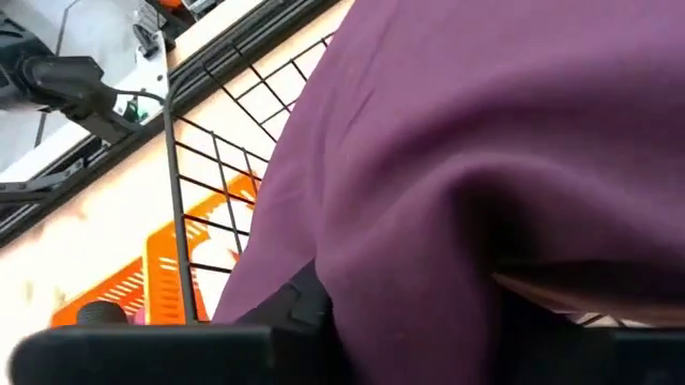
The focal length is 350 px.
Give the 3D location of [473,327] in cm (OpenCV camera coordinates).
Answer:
(2.4, 2.4, 6.3)

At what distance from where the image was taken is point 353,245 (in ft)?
0.232

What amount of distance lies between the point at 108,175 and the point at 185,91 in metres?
0.143

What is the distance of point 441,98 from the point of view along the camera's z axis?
6.7 centimetres

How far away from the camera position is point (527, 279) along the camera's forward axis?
0.069m

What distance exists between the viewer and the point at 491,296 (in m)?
0.064

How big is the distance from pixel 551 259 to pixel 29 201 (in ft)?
1.956

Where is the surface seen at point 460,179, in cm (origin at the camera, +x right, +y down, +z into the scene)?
(2.1, -0.3, 6.1)

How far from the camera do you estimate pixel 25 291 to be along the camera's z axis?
39.3cm

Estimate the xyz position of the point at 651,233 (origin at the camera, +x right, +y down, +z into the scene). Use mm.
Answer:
(49, 6, 54)

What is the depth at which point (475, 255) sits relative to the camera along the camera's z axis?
64 millimetres

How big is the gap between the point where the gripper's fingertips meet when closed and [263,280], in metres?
0.041

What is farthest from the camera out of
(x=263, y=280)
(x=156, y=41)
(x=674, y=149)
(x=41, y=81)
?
(x=156, y=41)

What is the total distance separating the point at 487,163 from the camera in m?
0.060

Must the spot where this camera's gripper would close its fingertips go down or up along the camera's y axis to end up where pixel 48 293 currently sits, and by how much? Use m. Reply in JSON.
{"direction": "down", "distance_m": 0.090}

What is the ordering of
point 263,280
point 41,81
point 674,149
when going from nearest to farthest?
point 674,149 → point 263,280 → point 41,81

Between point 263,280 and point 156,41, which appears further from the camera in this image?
point 156,41

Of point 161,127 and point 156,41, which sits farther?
point 156,41

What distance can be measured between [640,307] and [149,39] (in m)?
0.600

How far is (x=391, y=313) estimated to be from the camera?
0.067m

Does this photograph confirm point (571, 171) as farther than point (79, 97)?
No

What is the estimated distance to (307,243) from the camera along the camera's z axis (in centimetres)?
11.2

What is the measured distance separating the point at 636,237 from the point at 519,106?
0.029m

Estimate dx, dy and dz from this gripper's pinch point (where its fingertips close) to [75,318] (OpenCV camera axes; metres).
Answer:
(-0.240, 0.088, 0.182)

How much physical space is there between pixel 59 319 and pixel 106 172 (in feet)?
0.667

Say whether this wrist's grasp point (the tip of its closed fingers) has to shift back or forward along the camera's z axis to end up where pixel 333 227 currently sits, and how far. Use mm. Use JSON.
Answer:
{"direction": "back", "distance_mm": 32}

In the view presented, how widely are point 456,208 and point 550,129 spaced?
22 mm
